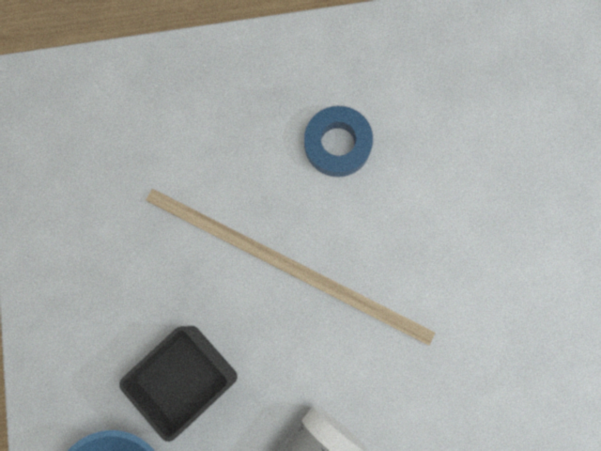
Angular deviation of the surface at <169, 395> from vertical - 90 deg
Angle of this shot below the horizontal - 81 deg
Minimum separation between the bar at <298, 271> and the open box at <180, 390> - 8.0 cm
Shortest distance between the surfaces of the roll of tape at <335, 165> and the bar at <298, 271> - 8.5 cm
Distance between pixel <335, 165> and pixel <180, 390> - 24.2 cm
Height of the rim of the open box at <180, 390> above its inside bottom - 3.8 cm
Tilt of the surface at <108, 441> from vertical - 26 deg
